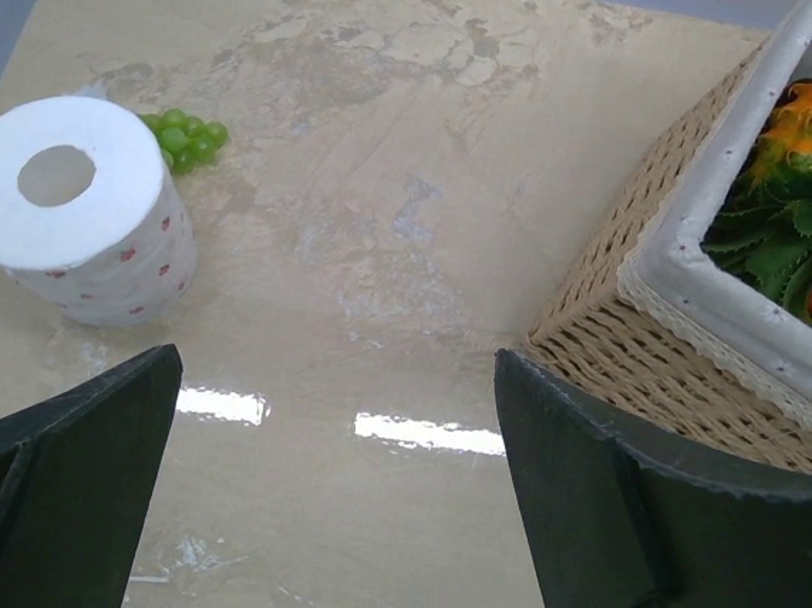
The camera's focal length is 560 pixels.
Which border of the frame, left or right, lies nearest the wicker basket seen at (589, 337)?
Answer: Right
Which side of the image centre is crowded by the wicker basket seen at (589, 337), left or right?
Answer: Right
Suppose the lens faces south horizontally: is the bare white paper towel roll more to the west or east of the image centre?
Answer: East
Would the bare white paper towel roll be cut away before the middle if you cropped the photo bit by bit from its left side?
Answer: Yes
